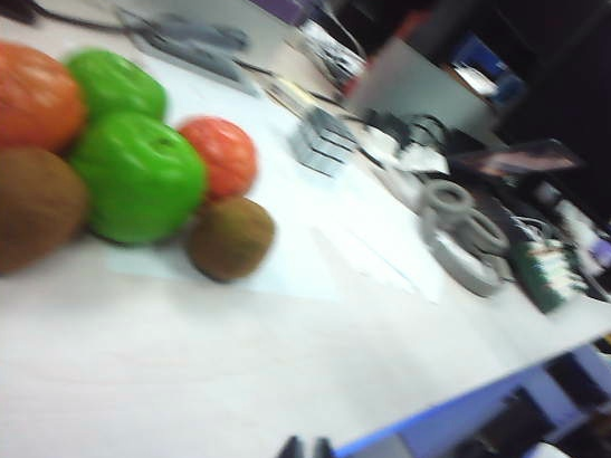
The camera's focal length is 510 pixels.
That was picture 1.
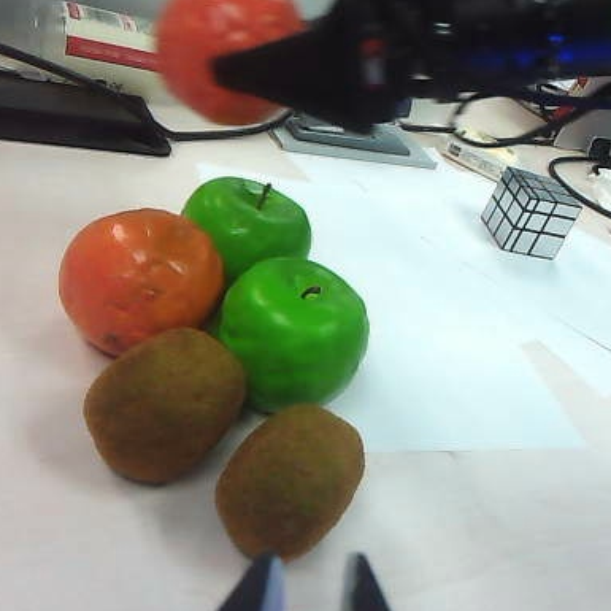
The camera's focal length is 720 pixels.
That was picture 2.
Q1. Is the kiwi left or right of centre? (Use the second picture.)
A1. left

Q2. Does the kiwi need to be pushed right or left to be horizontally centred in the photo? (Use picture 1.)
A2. right

